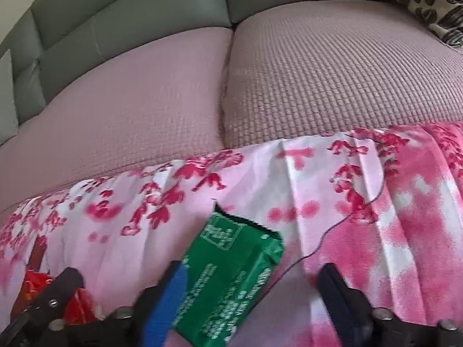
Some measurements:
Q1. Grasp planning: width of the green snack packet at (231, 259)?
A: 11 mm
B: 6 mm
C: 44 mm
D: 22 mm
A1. C

